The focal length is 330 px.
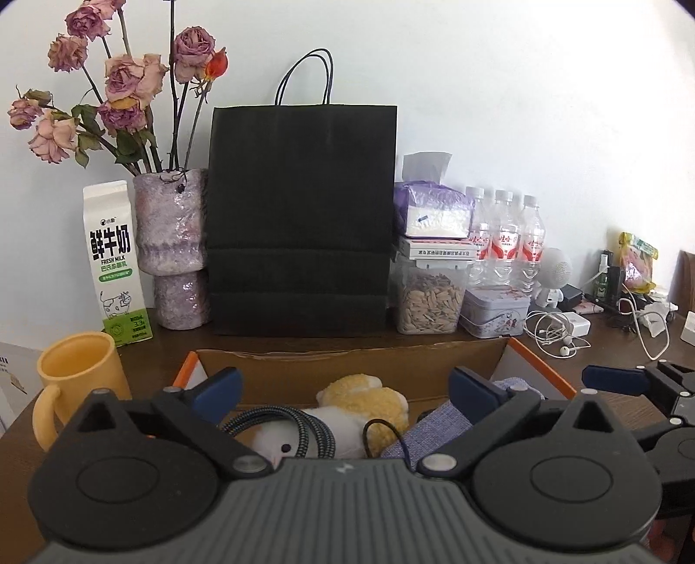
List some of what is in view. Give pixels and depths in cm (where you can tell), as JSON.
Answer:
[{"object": "plush toy", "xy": [365, 406], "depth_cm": 22.5}, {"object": "braided cable", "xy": [305, 427]}]

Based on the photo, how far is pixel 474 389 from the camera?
0.110 metres

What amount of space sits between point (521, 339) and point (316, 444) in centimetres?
42.2

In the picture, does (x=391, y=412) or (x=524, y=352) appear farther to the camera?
(x=524, y=352)

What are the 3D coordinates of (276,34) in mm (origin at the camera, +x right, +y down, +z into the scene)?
(-118, -435, 415)

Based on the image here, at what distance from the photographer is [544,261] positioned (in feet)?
1.793

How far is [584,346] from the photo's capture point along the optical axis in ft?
1.423

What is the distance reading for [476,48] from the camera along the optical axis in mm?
443

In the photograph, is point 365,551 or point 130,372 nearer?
point 365,551

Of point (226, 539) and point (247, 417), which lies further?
point (247, 417)

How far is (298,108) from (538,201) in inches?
19.04

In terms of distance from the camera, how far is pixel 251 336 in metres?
0.468

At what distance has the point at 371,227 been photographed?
0.426 m

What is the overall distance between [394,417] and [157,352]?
34.7 cm

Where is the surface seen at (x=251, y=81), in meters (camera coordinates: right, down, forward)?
(-0.155, -0.346, 0.442)

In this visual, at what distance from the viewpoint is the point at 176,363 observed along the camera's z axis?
37.6cm

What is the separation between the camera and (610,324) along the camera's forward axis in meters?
0.518

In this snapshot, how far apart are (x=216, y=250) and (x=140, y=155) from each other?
0.608 ft
